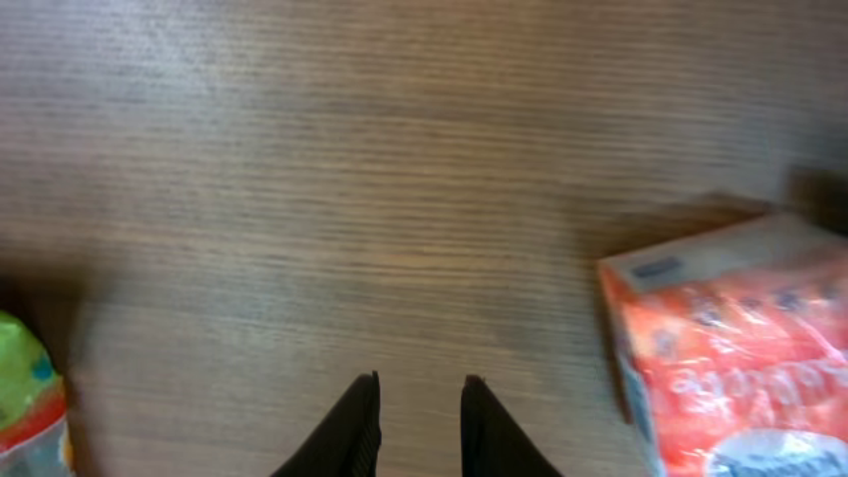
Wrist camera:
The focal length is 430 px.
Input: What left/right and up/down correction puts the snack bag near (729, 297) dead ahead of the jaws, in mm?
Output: right by 74 / up by 15
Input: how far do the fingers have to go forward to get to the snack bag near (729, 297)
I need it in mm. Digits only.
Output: 16
